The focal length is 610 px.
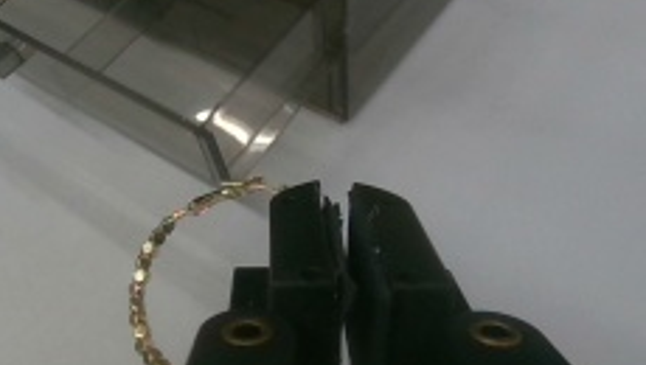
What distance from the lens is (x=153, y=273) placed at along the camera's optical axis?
8.61 inches

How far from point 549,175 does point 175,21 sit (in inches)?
6.76

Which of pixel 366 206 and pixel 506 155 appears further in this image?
pixel 506 155

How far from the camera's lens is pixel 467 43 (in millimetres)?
283

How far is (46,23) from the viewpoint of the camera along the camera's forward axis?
0.302 m

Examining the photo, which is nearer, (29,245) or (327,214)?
(327,214)

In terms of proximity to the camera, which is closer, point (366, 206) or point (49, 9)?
point (366, 206)

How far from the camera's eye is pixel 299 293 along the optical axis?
0.259 feet

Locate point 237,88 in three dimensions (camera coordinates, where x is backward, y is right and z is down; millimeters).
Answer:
(-184, -26, -28)

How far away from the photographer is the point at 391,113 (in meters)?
0.260

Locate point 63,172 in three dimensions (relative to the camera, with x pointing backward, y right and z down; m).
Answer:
(-0.248, -0.109, -0.004)

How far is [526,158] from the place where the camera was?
244 mm

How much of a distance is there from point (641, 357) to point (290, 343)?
0.168m

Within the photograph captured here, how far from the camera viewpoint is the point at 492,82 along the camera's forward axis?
0.268 m

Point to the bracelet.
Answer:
[141, 293]

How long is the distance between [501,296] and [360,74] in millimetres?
99

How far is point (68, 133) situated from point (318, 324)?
0.710 ft

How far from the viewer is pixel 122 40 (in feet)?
0.956
